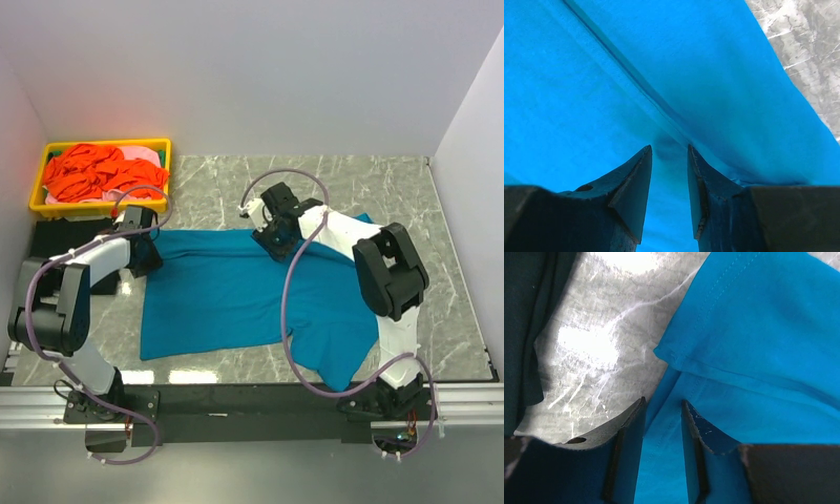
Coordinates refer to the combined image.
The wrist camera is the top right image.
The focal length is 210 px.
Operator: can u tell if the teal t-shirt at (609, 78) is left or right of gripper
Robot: Left.
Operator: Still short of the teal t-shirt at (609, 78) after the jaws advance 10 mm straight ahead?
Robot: Yes.
